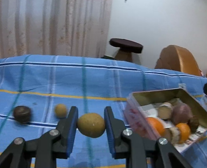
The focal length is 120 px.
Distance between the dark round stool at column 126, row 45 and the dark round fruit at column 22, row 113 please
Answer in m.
Roughly 1.879 meters.
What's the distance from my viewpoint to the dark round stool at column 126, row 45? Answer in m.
I'd say 1.841 meters.
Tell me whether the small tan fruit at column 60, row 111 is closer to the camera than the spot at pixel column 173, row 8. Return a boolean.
true
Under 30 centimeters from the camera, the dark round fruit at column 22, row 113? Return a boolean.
true
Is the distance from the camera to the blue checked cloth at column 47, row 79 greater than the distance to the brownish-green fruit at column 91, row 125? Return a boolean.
true
